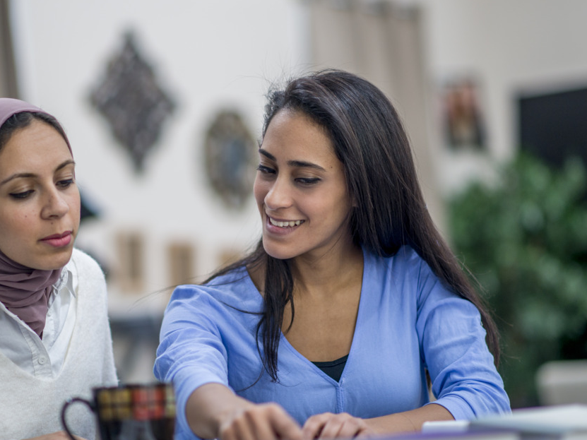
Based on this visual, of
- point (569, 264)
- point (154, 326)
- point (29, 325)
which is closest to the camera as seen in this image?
point (29, 325)

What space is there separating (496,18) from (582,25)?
707 millimetres

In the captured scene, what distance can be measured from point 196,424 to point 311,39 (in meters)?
4.72

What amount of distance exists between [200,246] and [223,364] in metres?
3.81

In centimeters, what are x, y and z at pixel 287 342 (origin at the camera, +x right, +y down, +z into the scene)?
(-1, 20, 143)

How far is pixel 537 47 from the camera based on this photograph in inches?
255

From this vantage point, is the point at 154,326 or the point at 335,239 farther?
the point at 154,326

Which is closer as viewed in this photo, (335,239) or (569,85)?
(335,239)

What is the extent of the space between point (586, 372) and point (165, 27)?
296cm

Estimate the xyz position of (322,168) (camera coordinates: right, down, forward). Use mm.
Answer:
(47, -84, 1470)

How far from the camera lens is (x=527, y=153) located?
20.1 feet

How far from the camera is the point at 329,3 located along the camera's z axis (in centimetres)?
578

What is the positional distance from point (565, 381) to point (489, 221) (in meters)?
2.58

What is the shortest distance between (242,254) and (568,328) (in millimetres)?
4454

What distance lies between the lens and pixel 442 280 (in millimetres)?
1536

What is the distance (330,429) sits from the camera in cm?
104

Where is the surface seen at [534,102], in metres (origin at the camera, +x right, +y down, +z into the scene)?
(1.69, -0.83, 6.44)

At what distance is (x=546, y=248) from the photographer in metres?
5.74

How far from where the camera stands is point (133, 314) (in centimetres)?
432

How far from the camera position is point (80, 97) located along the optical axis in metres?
4.61

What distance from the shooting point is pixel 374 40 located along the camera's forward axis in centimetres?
598

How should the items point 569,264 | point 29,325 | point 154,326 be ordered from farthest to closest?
point 569,264
point 154,326
point 29,325

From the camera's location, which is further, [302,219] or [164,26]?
[164,26]
